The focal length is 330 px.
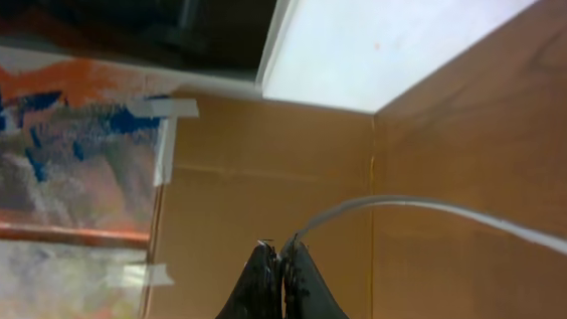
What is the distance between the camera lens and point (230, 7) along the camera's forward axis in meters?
0.951

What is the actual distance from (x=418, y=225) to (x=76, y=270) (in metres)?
0.804

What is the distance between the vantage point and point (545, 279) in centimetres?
44.6

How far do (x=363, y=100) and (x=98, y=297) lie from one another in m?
0.844

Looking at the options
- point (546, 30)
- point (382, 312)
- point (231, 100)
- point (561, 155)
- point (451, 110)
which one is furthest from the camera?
point (231, 100)

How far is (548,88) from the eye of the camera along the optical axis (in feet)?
1.524

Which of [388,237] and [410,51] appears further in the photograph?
[388,237]

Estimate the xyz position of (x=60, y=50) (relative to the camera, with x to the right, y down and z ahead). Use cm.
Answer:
(-61.1, -29.8, 86.1)

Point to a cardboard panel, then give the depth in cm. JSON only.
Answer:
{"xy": [257, 163], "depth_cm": 90.5}

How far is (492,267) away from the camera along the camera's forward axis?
529mm

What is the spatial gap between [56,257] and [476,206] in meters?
0.913

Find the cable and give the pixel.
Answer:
(437, 204)

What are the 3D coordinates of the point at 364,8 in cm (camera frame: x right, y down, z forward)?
(13.5, -25.3, 54.1)

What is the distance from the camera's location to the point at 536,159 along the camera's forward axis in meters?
0.473

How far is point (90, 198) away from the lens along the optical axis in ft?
2.642

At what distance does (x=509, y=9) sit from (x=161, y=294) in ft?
3.002

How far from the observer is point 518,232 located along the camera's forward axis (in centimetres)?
49.1

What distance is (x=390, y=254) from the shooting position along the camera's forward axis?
0.829 meters

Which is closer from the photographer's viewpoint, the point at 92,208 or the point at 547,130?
the point at 547,130
